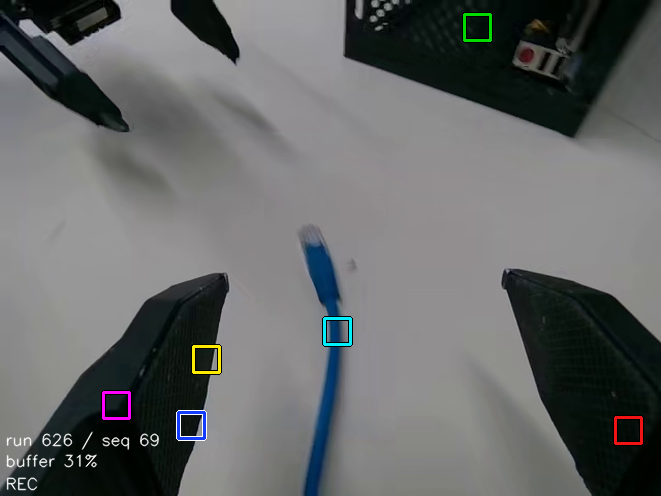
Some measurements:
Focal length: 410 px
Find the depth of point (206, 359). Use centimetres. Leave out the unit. 8.7
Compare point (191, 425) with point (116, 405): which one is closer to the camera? point (116, 405)
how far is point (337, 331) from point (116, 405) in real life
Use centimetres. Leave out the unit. 11.9
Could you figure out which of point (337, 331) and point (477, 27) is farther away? point (477, 27)
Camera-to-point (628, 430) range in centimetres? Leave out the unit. 6.1
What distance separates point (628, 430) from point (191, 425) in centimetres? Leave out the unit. 7.3
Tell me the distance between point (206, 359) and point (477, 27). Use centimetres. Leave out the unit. 27.1
